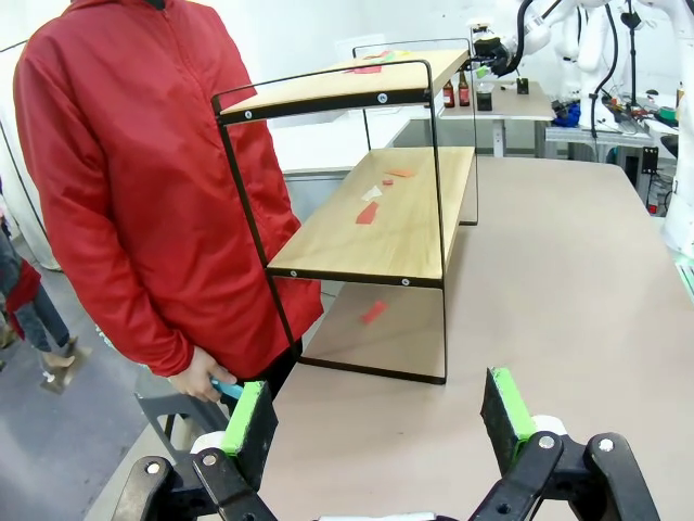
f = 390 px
Input: depth check: the spot at x=37, y=250 vs the shelf @ x=380, y=216, which is farther
Output: The spot at x=37, y=250.
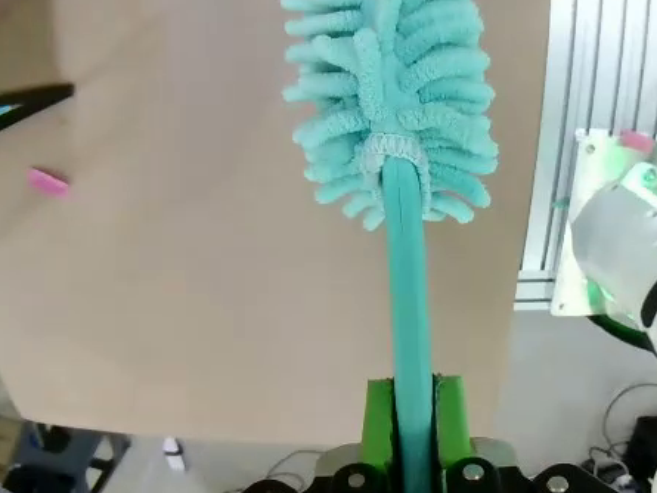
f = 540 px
Input: depth check: the spot at x=594, y=362 vs the spot at x=250, y=291, which is farther
Output: The spot at x=594, y=362.
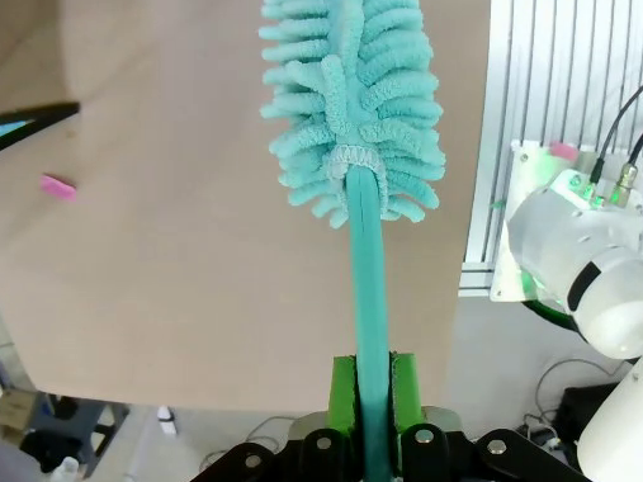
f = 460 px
Input: depth check: the spot at x=223, y=149 vs the spot at x=4, y=319, which is farther
Output: The spot at x=4, y=319.
